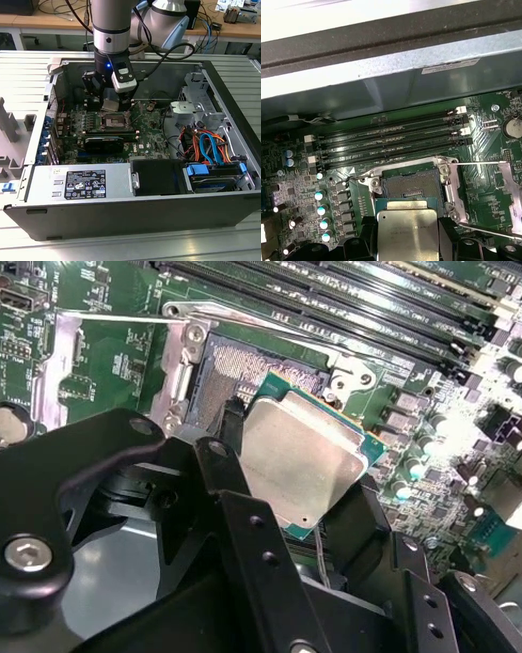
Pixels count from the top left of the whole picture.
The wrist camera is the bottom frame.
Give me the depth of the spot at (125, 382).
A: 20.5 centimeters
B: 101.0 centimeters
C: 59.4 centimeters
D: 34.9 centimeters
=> A: 20.5 centimeters
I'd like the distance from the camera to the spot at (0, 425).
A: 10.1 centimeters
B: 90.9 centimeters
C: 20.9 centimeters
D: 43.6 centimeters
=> C: 20.9 centimeters
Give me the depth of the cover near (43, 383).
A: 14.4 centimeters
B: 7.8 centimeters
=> A: 14.4 centimeters
